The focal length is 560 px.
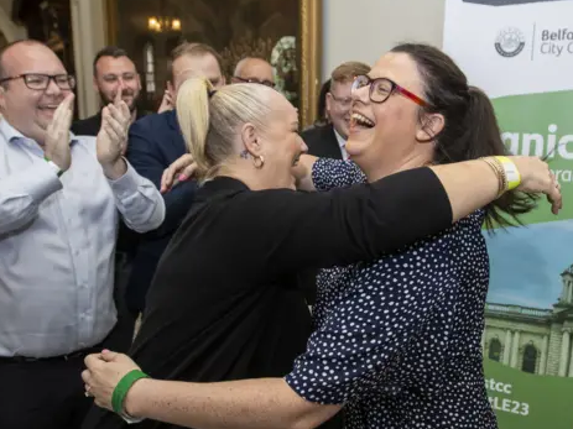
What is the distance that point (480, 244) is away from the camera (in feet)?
3.38

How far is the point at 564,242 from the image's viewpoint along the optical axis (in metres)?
2.08

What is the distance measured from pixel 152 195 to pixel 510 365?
1531mm

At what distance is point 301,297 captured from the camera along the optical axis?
46.5 inches

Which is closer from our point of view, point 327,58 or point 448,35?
point 448,35

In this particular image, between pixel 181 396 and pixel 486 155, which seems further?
pixel 486 155

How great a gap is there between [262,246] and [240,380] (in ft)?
0.76

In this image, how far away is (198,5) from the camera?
4342mm

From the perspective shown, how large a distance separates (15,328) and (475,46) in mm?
1888

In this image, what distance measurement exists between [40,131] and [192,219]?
92 centimetres

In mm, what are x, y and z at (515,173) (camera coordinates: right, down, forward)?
(401, -71, 974)

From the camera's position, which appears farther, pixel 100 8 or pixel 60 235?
pixel 100 8

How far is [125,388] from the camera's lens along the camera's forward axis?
39.1 inches

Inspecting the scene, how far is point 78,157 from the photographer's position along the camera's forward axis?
1.81 m

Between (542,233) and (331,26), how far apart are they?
5.96ft

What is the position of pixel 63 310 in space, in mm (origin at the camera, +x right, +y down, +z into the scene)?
(-650, 282, 1662)

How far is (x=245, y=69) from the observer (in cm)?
326

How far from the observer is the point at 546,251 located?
2.12 meters

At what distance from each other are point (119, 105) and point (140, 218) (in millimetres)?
355

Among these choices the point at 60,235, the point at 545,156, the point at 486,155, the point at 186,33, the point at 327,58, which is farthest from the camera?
the point at 186,33

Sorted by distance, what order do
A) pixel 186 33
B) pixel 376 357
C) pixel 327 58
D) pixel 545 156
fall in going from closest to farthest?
pixel 376 357 → pixel 545 156 → pixel 327 58 → pixel 186 33

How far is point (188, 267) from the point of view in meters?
1.06

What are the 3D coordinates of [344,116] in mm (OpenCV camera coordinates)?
(285, -479, 2748)
